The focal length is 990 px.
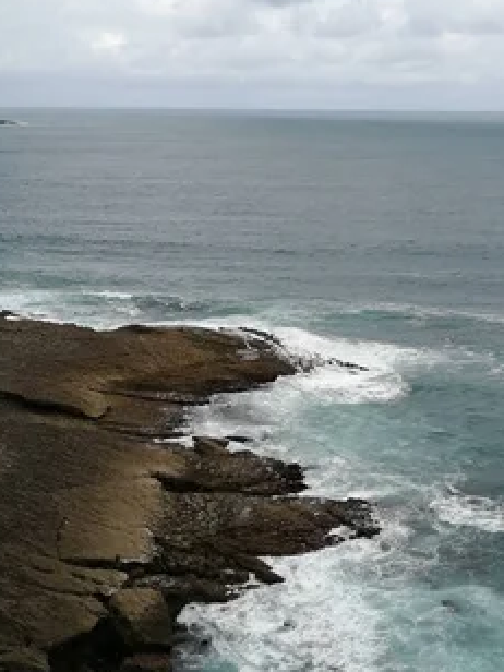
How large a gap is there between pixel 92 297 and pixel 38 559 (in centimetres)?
4637

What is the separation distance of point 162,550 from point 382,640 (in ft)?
30.8

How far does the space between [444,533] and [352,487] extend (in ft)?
17.7

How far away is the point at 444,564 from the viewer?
38.5m

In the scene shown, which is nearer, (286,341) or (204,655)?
(204,655)

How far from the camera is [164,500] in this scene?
138 feet

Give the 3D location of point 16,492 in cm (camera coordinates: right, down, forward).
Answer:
(-913, 608, 3969)

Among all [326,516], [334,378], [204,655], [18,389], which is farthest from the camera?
[334,378]

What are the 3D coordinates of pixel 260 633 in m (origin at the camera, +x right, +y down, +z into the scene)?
(0.33, 10.27, 34.55)

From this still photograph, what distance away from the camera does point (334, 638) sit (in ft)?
112

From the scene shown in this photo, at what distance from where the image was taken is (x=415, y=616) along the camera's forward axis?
35.1 meters

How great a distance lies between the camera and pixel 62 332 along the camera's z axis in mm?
60390

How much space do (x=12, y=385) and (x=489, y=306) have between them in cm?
4077

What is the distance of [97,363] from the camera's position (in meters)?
55.8

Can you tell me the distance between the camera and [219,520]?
134 ft

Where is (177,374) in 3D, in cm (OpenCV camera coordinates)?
(-414, 216, 5655)

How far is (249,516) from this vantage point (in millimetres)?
41125

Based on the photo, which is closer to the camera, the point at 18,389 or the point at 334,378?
the point at 18,389

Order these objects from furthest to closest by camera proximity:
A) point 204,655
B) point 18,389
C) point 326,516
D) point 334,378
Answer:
point 334,378, point 18,389, point 326,516, point 204,655

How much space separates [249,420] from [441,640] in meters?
20.8

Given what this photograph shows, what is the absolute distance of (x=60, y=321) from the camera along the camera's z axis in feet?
230

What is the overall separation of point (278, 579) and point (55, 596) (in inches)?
330

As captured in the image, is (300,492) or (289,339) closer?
(300,492)
